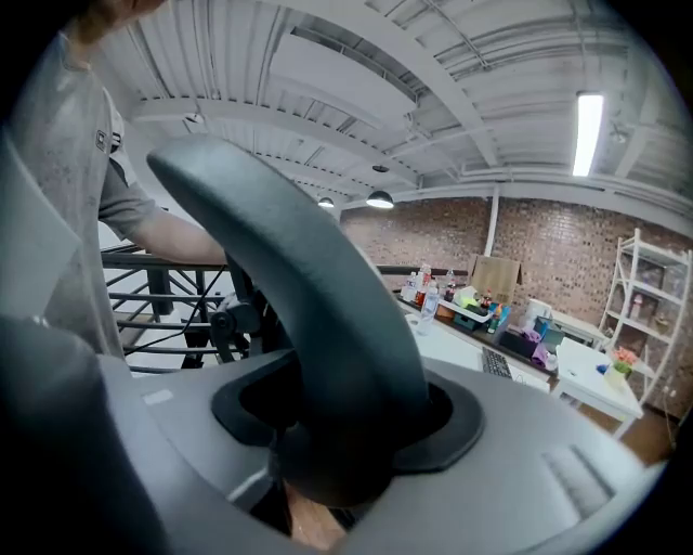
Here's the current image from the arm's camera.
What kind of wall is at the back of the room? It is a brick wall.
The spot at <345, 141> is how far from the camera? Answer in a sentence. The distance from the camera to the spot at <345, 141> is 2.31 m.
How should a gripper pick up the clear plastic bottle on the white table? Grip it gently around the middle and keep it upright so it doesn't get crushed or tip over.
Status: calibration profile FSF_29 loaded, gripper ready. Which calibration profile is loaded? The loaded calibration profile is FSF_29.
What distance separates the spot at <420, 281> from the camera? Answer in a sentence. The picture puts the spot at <420, 281> at a depth of 1.21 m.
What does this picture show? A fisheye view past a dark curved gripper finger shows a room with a brick wall, white tables holding assorted items, a white shelf unit and a person in a grey shirt on the left.
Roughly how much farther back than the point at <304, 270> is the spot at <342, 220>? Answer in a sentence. The spot at <342, 220> is farther from the camera than the point at <304, 270> by 6.54 m.
